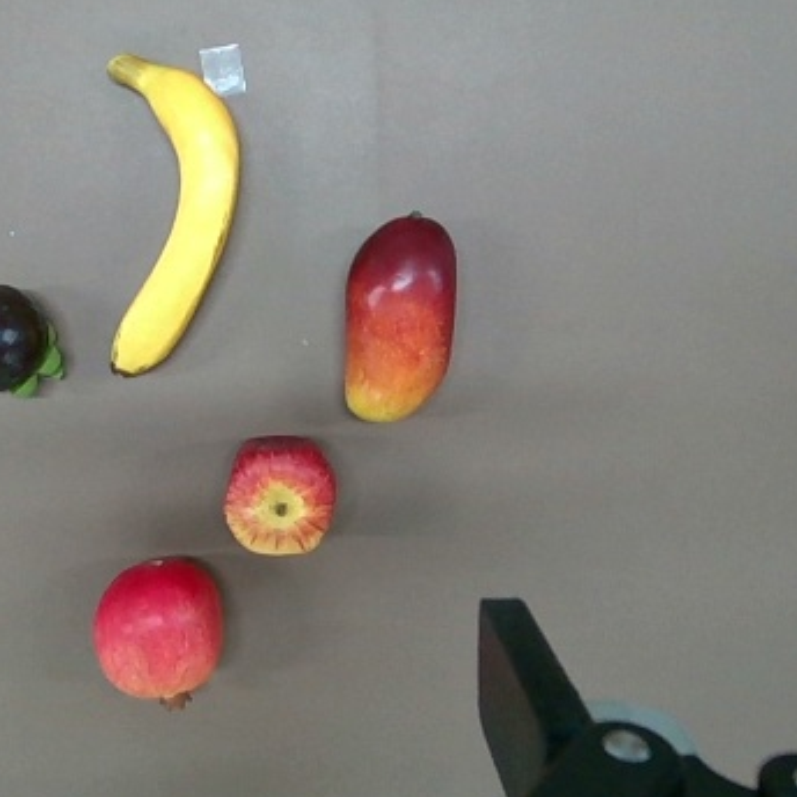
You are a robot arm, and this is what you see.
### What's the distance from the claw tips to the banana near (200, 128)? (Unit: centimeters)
37.8

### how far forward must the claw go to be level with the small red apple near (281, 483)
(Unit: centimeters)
33.2

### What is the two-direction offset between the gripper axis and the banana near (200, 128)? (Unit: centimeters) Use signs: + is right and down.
[-3.3, -11.9]

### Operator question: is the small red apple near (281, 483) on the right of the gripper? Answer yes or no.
yes

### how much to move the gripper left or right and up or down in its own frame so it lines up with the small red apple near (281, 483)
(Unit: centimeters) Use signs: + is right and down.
[1.3, 7.9]

